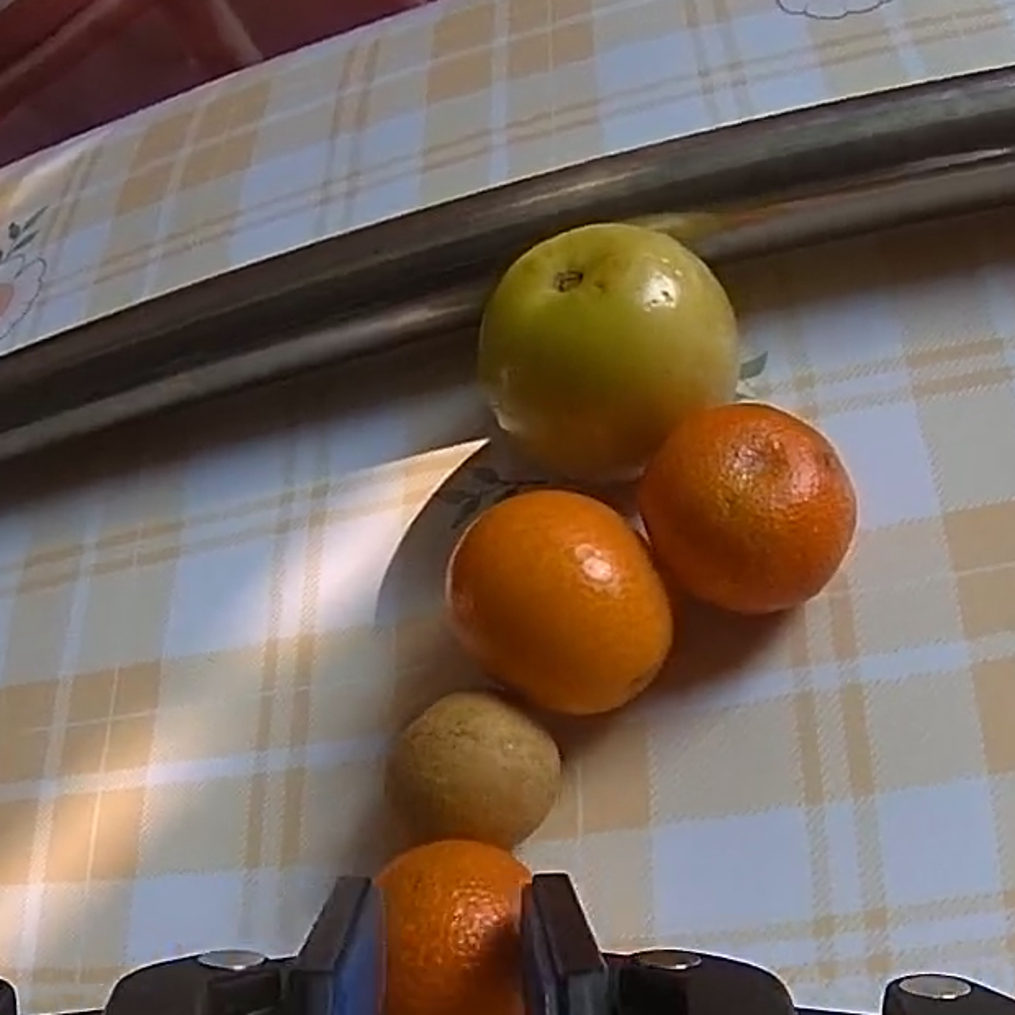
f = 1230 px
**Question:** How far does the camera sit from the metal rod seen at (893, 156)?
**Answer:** 21.3 centimetres

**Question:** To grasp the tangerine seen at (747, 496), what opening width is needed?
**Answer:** 3.5 centimetres

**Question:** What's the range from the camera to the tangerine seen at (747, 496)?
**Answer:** 18.9 centimetres

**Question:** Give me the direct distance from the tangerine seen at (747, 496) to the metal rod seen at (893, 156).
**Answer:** 8.3 centimetres

